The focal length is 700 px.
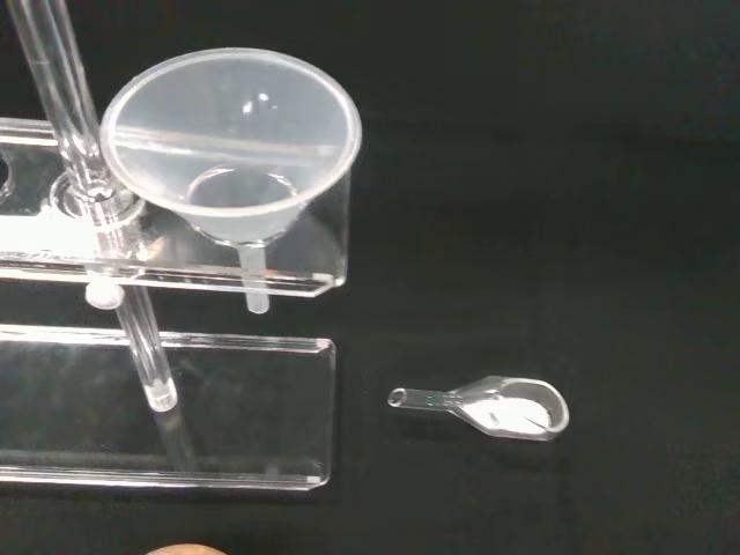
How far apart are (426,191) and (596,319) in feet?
0.522

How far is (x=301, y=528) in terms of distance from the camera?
0.380 meters

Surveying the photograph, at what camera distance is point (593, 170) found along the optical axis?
57.5 centimetres

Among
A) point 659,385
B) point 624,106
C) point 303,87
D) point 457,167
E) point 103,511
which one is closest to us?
point 303,87

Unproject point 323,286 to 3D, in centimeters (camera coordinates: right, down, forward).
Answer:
(-1.9, 0.3, 26.6)

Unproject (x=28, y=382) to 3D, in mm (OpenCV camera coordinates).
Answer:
(-202, 61, 419)

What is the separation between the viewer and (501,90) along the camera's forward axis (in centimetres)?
63.1

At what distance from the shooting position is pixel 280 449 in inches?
15.97

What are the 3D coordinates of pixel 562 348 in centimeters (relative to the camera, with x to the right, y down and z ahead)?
(12.4, 4.6, 46.6)

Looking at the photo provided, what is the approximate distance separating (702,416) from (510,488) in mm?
137

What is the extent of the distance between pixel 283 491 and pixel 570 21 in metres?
0.497

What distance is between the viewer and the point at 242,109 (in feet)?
0.933

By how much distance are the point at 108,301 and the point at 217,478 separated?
146mm

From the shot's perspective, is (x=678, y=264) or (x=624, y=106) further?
(x=624, y=106)

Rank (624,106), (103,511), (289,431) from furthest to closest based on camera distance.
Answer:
(624,106)
(289,431)
(103,511)

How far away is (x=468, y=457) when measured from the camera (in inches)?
16.27

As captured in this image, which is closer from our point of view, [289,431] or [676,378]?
[289,431]

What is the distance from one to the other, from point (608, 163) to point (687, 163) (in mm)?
68

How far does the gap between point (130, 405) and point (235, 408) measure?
6.0 centimetres

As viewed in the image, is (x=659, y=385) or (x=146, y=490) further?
(x=659, y=385)

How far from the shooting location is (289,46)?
0.647 m

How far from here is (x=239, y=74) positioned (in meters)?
0.280

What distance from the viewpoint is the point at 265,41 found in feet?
2.124
